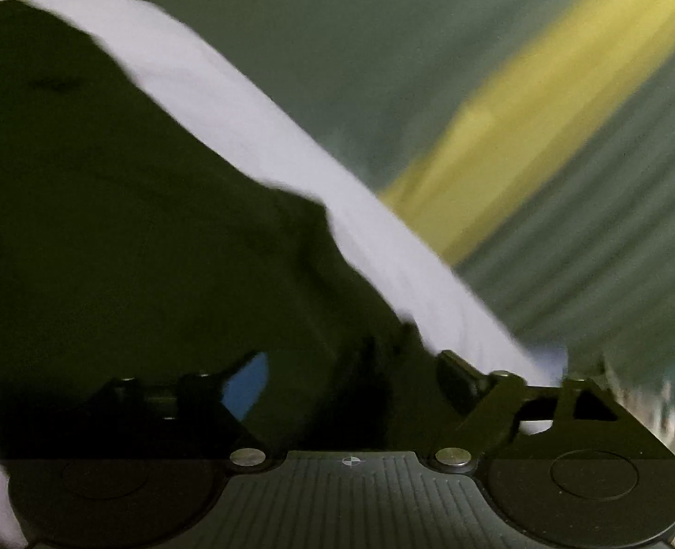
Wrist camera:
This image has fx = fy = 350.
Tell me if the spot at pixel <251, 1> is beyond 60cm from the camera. yep
